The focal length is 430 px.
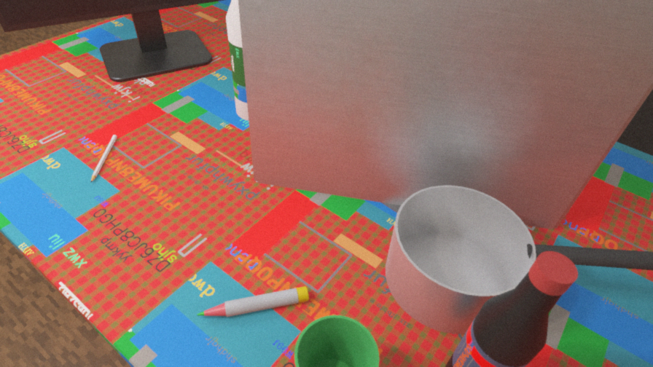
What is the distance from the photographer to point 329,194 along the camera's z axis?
2.262 ft

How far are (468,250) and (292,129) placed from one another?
30.9cm

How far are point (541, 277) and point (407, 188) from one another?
335 millimetres

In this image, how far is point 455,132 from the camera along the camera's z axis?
0.568 meters

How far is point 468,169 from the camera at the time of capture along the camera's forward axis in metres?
0.607

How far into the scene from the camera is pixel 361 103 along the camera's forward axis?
0.560 metres

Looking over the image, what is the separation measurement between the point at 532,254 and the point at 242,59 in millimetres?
536

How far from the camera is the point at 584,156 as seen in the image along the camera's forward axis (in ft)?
1.839

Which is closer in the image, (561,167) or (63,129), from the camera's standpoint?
(561,167)

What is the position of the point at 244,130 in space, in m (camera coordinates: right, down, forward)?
(-0.153, -0.099, 0.794)

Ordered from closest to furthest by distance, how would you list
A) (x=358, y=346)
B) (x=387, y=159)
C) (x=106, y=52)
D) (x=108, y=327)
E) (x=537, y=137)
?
(x=358, y=346) → (x=108, y=327) → (x=537, y=137) → (x=387, y=159) → (x=106, y=52)

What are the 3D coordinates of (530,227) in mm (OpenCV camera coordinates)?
(318, 69, 664)

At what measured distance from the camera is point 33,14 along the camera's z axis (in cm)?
80.1

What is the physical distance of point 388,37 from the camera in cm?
49.2

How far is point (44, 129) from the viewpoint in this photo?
30.11 inches

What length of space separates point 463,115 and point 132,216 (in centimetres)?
49.3

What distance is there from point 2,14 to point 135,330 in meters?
0.662

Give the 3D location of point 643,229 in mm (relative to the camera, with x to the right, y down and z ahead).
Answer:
(502, 73, 674)

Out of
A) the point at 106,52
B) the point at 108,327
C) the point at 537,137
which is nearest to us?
the point at 108,327

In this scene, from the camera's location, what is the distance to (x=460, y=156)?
23.40 inches

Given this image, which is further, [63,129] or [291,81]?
[63,129]

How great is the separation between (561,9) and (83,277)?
650 millimetres
